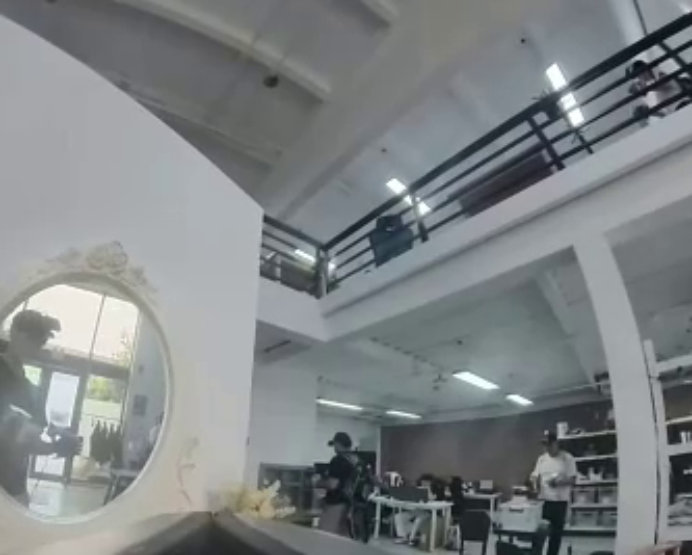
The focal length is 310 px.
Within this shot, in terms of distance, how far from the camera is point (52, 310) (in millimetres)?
487

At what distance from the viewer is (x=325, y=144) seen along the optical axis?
4583 millimetres

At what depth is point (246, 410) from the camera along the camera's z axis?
78.3 centimetres

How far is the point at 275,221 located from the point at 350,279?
105.1 cm

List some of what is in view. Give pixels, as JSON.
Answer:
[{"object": "mirror", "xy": [69, 395]}]

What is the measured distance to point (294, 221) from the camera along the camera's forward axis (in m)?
5.469

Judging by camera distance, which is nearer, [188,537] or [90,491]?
[188,537]

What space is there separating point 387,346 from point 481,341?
3.584 ft

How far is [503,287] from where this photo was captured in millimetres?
2465

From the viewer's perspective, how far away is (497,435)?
4847 millimetres

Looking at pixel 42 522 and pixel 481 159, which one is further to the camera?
pixel 481 159

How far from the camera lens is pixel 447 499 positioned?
464.2cm

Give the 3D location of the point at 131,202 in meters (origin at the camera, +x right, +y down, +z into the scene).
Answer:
(-0.559, -0.239, 0.736)

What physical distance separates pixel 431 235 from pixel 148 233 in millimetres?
2728

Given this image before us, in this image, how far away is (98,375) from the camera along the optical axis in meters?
0.518

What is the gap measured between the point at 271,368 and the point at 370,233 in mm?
2163

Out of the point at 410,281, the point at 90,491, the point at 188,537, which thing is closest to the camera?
the point at 188,537

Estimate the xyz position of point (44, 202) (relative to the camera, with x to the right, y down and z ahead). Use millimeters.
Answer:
(-689, -236, 537)
